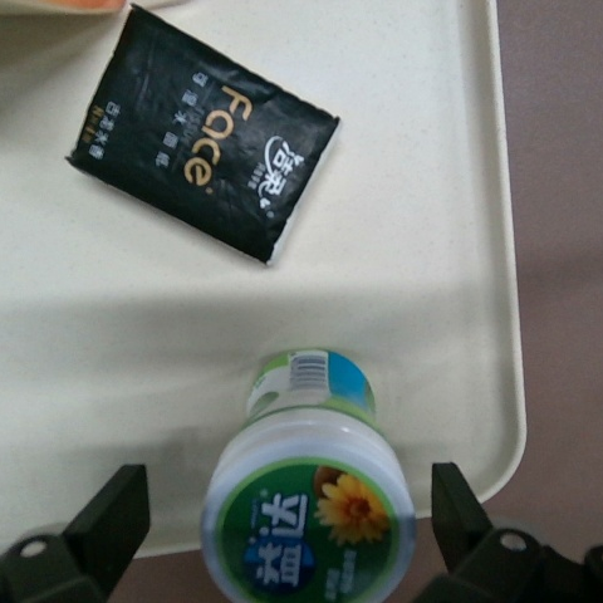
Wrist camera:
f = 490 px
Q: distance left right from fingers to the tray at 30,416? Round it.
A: 4 in left to line up with the tray at 30,416.
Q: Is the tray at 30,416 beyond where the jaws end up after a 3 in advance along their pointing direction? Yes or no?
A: No
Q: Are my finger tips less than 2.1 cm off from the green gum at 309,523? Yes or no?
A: No
